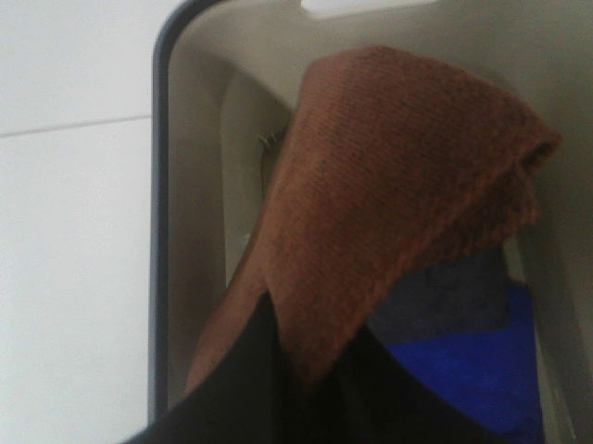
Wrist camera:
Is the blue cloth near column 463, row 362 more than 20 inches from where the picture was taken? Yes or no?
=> no
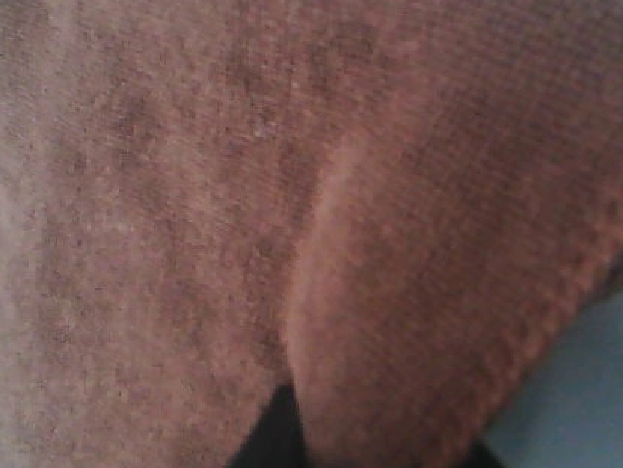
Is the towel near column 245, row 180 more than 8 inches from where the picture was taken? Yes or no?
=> no
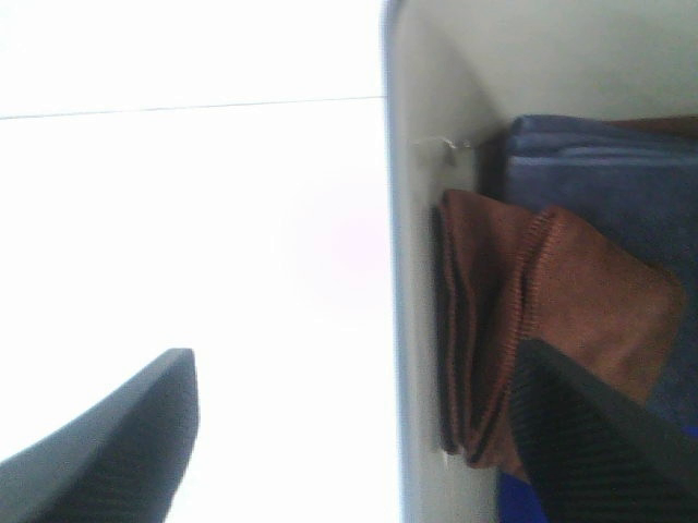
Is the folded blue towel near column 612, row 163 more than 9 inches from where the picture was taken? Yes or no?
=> yes
